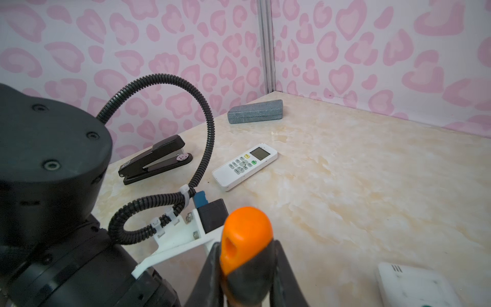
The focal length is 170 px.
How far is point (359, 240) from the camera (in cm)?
20.6
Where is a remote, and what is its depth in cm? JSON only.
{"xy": [241, 167], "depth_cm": 32.7}
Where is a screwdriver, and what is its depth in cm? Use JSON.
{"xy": [248, 256], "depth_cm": 6.7}
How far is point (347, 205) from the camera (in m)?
0.245
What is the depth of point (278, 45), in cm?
63.7
